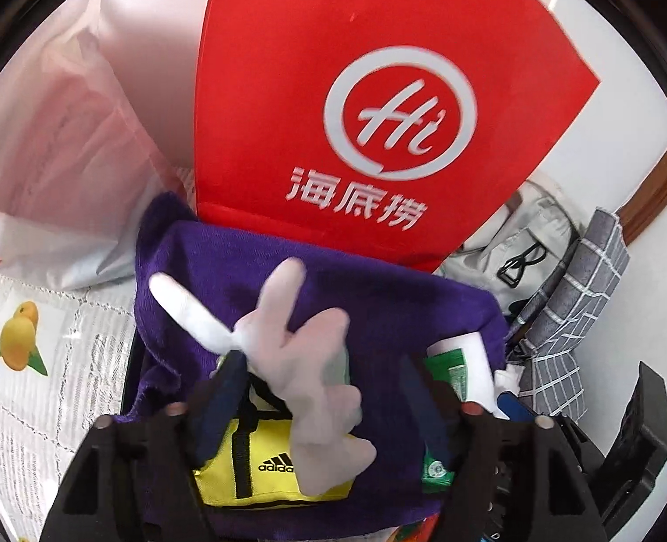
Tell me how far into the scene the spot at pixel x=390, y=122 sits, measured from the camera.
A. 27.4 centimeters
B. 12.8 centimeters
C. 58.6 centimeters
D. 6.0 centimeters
B. 12.8 centimeters
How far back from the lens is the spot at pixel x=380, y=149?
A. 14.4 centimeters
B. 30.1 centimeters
A. 14.4 centimeters
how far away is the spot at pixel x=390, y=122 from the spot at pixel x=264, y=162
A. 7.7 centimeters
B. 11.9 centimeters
A. 7.7 centimeters
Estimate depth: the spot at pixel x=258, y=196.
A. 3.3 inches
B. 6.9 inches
B. 6.9 inches
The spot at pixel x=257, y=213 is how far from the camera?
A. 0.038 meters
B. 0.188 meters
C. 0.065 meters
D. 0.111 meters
B. 0.188 meters
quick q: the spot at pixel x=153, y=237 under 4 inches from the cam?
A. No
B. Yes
A. No
